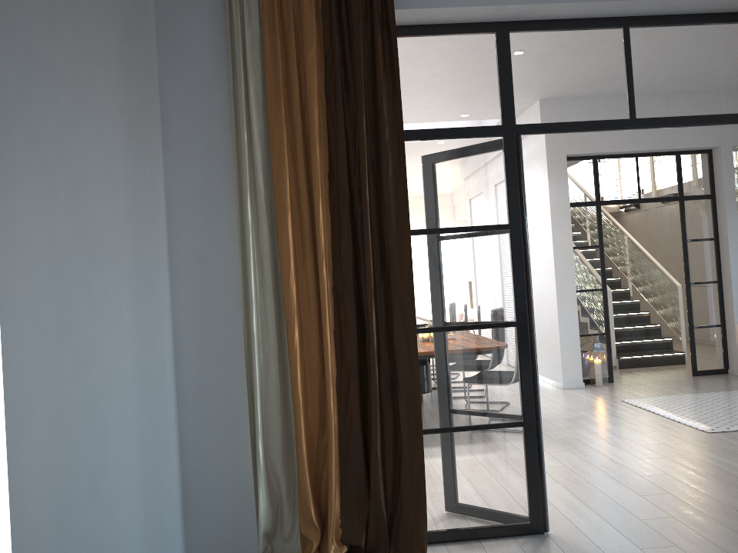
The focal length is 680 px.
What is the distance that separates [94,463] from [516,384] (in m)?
2.22

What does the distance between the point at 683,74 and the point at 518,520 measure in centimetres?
254

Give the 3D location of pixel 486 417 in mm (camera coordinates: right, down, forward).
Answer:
(614, 734, 3577)

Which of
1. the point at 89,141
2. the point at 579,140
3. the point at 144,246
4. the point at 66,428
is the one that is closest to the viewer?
the point at 66,428

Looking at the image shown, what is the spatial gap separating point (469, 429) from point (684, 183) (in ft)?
19.7

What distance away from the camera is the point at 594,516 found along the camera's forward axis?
3.79 m

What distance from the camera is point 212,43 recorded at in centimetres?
328

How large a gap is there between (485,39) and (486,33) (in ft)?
0.11

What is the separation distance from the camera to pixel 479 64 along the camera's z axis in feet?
11.8

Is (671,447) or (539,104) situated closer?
(539,104)

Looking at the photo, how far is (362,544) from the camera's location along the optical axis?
123 inches

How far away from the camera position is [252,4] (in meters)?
3.26

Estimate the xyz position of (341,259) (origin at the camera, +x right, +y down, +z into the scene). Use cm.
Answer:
(-13, -8, 322)

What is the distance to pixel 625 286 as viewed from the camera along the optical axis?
14.0 meters

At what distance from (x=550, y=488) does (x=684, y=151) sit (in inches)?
217

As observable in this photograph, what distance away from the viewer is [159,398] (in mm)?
2902

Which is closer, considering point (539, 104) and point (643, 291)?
point (539, 104)

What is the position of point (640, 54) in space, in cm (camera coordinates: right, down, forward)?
(146, -120, 367)

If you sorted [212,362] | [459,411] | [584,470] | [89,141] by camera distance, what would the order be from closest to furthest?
[89,141]
[212,362]
[459,411]
[584,470]

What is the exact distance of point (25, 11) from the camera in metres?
1.72

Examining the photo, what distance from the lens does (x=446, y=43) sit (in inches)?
141

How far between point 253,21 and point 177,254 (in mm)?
1175

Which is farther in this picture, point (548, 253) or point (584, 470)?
point (548, 253)
